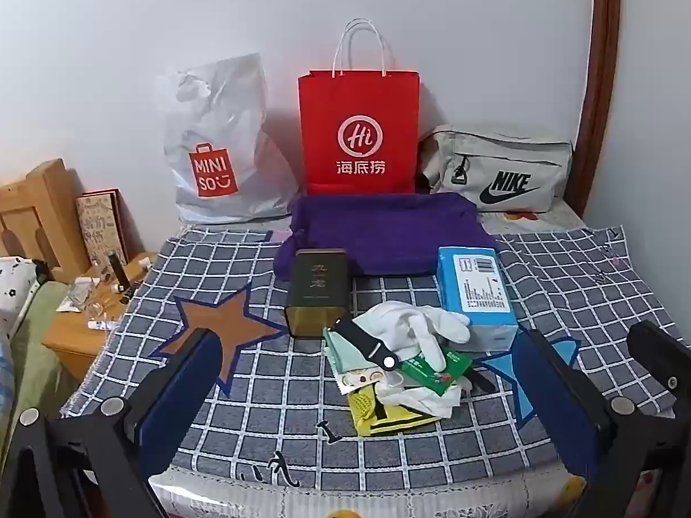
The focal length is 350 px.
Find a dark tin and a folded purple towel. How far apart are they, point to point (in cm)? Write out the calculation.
Dark tin: at (317, 298), depth ≈ 41.5 cm
Folded purple towel: at (385, 233), depth ≈ 64.2 cm
Difference in the image plane ≈ 12.2 cm
Depth difference = 64.2 - 41.5 = 22.7 cm
Straight-line distance = √(difference in the image plane² + depth difference²) = √(12.2² + 22.7²) = 25.8 cm
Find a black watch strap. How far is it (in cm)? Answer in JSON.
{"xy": [371, 346], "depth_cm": 37.3}
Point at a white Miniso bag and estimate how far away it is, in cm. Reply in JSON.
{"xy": [218, 146], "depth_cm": 54.8}
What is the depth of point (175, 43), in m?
0.604
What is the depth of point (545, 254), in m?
0.603
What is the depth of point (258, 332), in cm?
43.8
